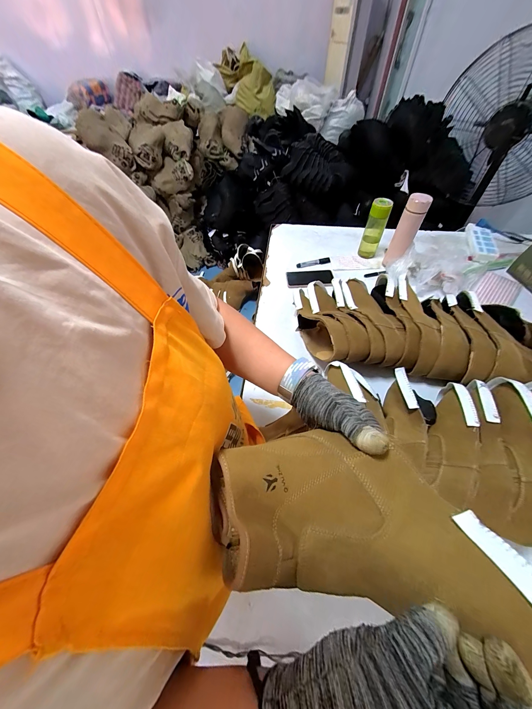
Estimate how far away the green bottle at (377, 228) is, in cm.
92.4
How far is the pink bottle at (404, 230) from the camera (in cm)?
86.7
